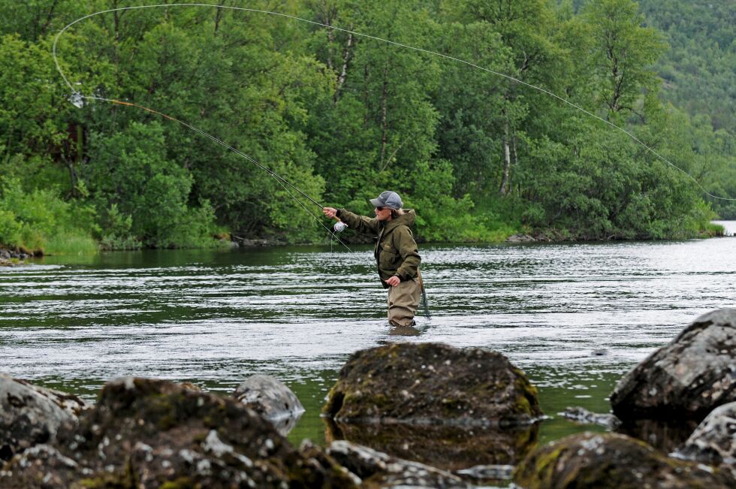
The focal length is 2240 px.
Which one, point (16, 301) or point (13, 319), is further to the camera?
point (16, 301)

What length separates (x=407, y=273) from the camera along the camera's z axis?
1001 inches

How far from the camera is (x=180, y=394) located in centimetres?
1112

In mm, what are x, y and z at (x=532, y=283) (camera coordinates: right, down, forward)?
(3322, 787, 45083)

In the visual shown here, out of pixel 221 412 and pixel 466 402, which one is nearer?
pixel 221 412

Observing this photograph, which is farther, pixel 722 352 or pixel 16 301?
pixel 16 301

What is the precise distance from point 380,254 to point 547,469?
14433 mm

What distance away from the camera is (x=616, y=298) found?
36626 millimetres

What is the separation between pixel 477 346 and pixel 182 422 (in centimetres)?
1308

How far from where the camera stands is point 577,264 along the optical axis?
62.0 meters

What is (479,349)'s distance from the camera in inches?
664

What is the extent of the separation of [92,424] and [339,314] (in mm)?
20345

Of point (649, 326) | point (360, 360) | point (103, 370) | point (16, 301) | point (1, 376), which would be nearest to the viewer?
point (1, 376)

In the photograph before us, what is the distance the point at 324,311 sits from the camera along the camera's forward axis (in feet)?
107

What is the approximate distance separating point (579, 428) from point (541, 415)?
41.6 inches

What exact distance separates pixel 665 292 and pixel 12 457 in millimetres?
26425

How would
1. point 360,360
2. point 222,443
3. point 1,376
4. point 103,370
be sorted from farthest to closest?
1. point 103,370
2. point 360,360
3. point 1,376
4. point 222,443

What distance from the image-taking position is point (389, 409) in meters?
16.5

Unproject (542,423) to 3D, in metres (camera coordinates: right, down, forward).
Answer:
(1.24, 1.27, 15.83)

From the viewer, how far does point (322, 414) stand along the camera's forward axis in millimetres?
16747

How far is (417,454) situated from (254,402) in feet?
8.51

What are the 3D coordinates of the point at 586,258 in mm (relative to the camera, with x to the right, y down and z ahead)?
(6913, 452, 70880)

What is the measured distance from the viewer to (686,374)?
53.6ft
